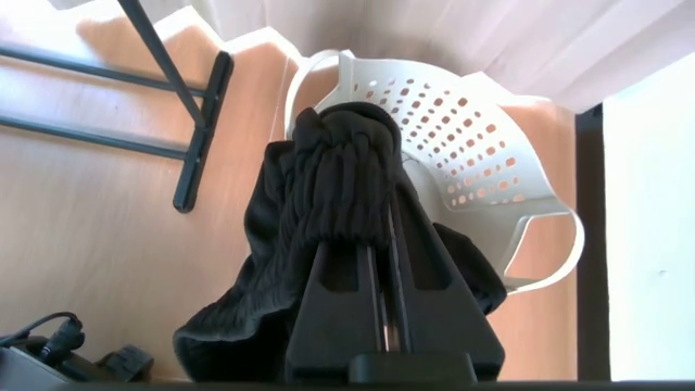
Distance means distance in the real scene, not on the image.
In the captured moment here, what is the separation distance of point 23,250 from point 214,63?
591 mm

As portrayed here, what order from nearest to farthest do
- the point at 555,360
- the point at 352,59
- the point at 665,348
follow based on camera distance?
the point at 352,59, the point at 665,348, the point at 555,360

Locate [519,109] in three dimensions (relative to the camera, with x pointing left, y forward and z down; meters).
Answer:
(-0.493, 0.991, -0.245)

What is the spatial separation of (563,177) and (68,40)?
1.315m

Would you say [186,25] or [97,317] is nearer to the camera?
[97,317]

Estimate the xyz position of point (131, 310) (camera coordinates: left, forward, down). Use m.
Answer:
(0.448, 0.736, 0.240)

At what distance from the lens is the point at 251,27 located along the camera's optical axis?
88.5cm

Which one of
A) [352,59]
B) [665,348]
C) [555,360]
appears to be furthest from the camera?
[555,360]

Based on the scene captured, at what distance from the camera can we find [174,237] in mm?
783

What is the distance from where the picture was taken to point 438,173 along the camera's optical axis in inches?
32.99

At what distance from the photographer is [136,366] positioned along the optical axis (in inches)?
25.82

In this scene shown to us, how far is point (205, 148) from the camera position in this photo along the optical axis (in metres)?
0.820

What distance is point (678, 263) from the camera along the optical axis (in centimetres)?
68.5

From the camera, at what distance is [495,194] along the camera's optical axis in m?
0.684

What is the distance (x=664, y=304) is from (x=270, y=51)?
1.053m

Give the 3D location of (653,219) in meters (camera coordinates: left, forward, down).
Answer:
(-0.661, 0.748, 0.051)

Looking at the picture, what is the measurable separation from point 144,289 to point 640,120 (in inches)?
46.45

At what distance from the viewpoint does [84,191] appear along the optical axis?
778 millimetres

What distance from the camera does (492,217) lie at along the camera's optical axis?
26.62 inches

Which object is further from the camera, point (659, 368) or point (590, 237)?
point (590, 237)

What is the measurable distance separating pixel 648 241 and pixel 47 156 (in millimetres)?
1337

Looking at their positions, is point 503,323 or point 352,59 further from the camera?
point 503,323

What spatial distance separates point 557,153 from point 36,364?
117.4 cm
